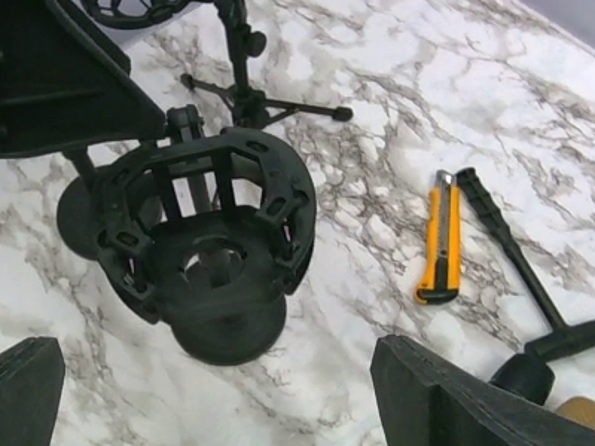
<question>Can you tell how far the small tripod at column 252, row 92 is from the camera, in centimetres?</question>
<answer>~58.4 centimetres</answer>
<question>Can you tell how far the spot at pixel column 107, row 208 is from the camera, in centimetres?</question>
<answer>~26.9 centimetres</answer>
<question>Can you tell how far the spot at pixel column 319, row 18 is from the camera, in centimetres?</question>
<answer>~73.7 centimetres</answer>
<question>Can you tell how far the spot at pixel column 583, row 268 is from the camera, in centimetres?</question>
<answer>~57.0 centimetres</answer>
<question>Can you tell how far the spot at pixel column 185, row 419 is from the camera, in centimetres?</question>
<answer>~49.2 centimetres</answer>
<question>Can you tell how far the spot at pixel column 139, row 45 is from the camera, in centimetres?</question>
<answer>~71.9 centimetres</answer>
